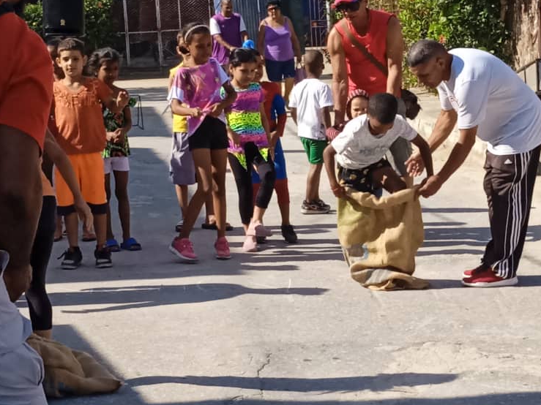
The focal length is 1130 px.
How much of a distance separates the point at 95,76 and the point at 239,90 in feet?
3.67

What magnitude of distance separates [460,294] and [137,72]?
2651 cm

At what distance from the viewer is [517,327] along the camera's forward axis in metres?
6.03

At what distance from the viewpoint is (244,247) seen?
8614mm

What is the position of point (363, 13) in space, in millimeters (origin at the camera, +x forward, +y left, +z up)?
(8299, -686, 1395)

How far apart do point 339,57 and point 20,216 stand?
573 cm

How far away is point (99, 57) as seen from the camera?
8.69 meters

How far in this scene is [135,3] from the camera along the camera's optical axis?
107ft

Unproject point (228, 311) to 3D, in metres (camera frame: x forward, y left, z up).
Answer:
(6.61, 0.25, -0.64)

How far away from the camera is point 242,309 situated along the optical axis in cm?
667

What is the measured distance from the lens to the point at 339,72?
27.9 ft

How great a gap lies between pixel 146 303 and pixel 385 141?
1900 mm

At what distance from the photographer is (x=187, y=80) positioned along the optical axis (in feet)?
27.7

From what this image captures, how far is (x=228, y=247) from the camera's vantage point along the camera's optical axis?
8522mm

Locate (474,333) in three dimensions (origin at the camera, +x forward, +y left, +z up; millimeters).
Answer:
(5944, -1069, -690)

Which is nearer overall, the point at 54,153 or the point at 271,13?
the point at 54,153

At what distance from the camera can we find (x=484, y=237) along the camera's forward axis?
8.82m

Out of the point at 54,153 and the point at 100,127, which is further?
the point at 100,127

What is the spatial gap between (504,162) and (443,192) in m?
4.07

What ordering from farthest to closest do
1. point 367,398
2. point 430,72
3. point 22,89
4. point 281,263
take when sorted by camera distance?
point 281,263 → point 430,72 → point 367,398 → point 22,89

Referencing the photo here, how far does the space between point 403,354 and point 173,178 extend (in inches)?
151

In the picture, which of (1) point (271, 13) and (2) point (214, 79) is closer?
(2) point (214, 79)

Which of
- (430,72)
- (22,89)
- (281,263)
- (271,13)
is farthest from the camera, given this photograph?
(271,13)
